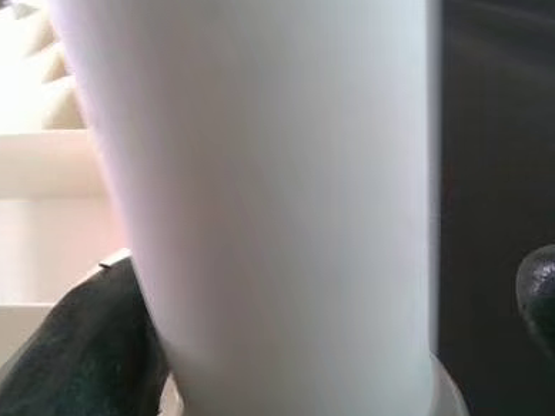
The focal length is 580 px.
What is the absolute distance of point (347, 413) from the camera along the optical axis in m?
0.070

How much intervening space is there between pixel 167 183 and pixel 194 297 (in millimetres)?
14

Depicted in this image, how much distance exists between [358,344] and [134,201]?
3.0 cm

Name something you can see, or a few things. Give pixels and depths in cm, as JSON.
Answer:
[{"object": "leg", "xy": [271, 168], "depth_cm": 5.6}]

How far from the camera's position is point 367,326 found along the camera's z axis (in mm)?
66

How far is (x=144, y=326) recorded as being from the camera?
74mm

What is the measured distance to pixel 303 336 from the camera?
0.213 feet

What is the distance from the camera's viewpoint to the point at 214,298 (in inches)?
2.53

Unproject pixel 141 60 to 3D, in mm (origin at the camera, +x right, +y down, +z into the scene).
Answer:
(-13, -14, 56)

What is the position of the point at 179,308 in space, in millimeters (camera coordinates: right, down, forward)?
(-11, 12, 68)

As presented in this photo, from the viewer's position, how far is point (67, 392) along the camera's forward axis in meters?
0.062

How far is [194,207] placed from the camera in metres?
0.060

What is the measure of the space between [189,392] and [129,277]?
0.055 ft

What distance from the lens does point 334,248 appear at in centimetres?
6.0

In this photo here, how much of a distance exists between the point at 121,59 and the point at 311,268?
2.8 centimetres
